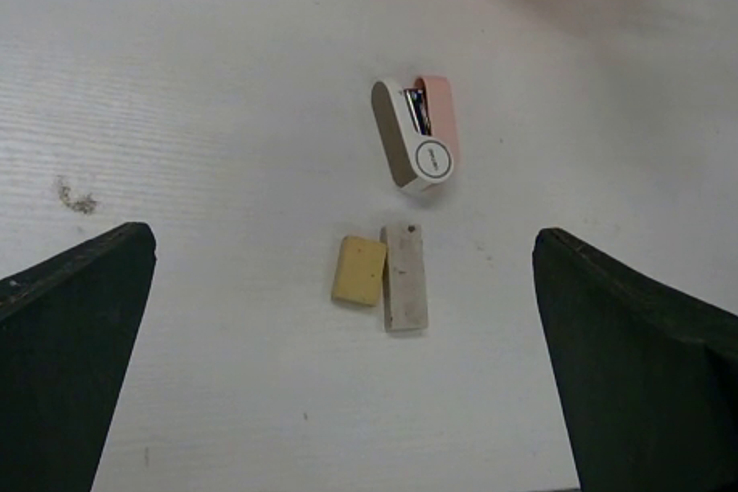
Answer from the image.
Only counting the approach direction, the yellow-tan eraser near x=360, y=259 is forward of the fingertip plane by 3 inches.
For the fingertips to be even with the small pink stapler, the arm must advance 6 inches.
